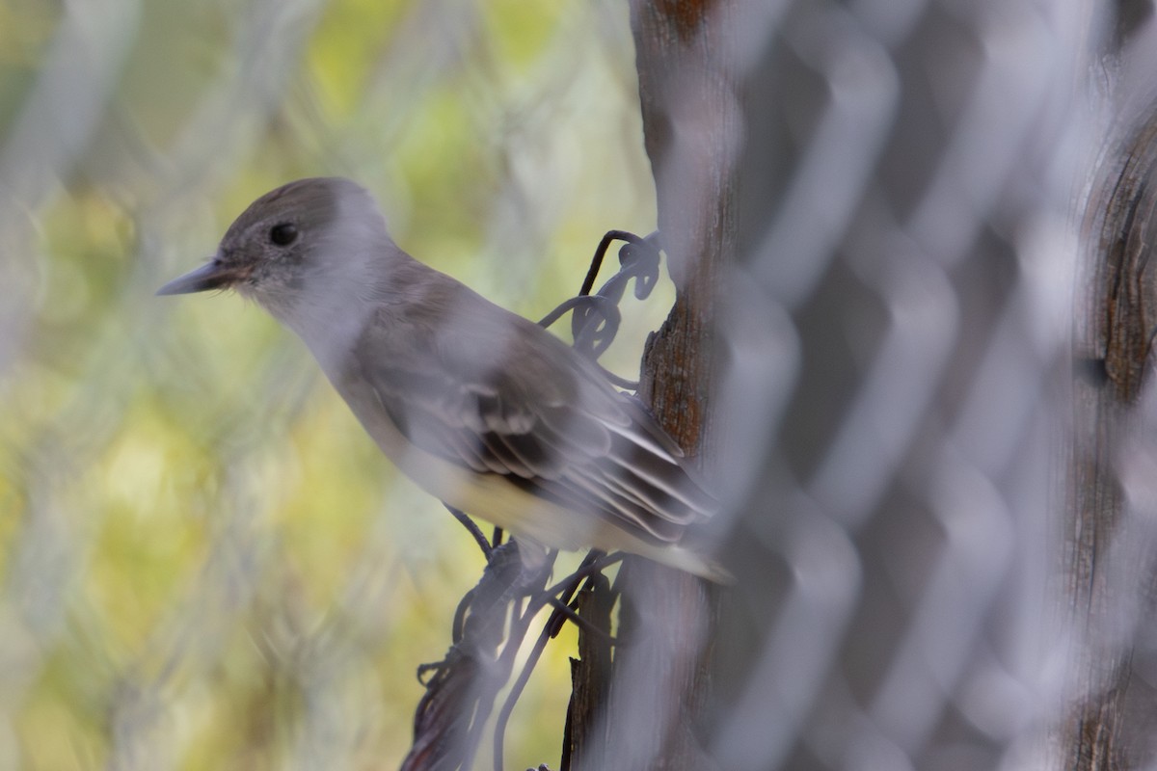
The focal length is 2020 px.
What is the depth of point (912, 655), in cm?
38.6
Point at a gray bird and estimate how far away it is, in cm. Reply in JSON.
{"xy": [458, 382], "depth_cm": 49.2}
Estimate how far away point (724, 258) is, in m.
0.40
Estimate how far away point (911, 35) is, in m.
0.38
